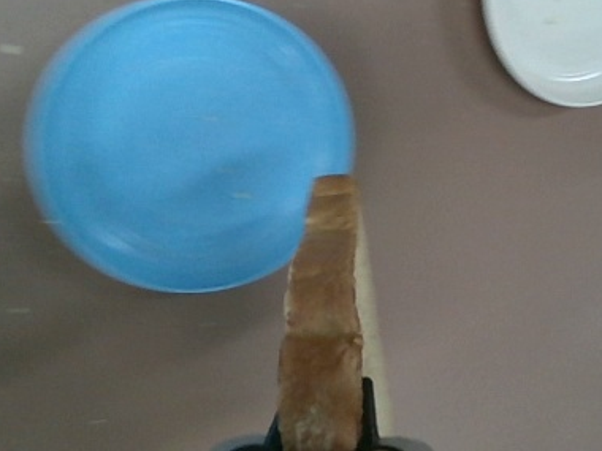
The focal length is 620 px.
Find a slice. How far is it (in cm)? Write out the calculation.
Position in the image: (323, 317)
Edges: (278, 362), (361, 363)
Span in the image = √((361 − 278)² + (363 − 362)²) = 83 px
Actual span ≈ 1.7 cm
Distance from the camera = focal length × actual span / span in the image = 620 × 1.7 / 83 = 12.7 cm
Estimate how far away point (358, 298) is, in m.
0.52
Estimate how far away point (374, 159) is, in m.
0.47
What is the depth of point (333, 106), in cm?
42.8
